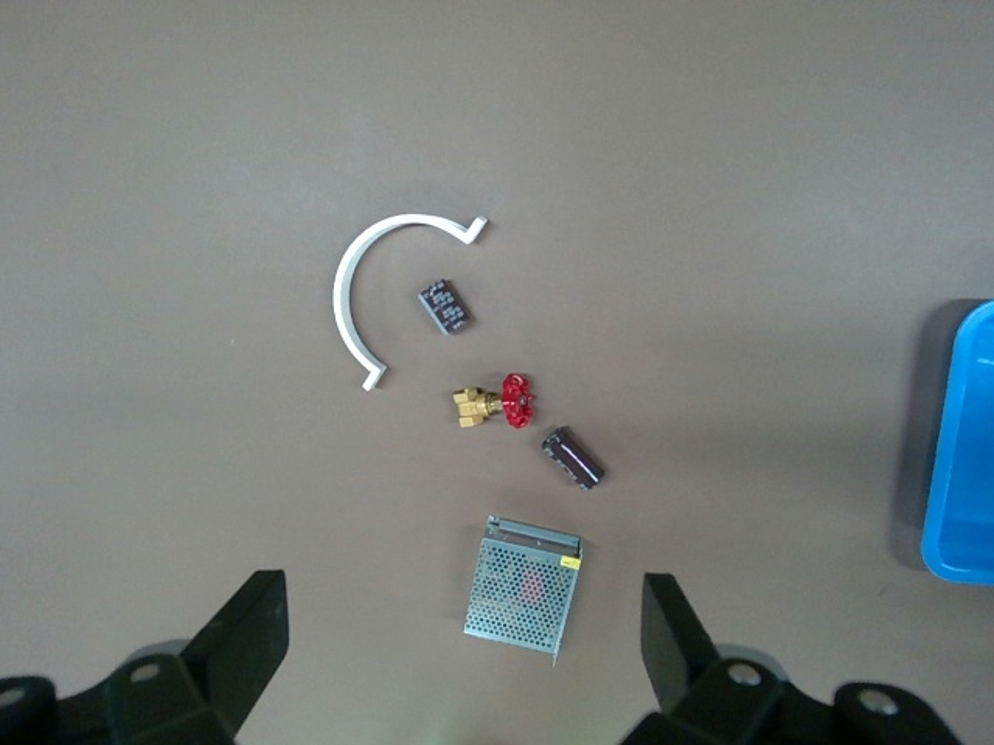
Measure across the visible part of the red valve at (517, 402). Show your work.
Real size ≈ 4.9 cm
Edge pixels: (517, 374), (517, 427)
Apparent size = 427 - 374 = 53 px
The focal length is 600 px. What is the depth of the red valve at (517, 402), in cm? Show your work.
Depth = focal length * real size / apparent size = 600 * 4.9 / 53 = 55.5 cm
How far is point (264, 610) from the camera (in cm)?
13.7
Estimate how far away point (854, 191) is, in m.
0.531
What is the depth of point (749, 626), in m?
0.619
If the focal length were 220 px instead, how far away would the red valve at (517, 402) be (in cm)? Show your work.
Depth = focal length * real size / apparent size = 220 * 4.9 / 53 = 20.3 cm
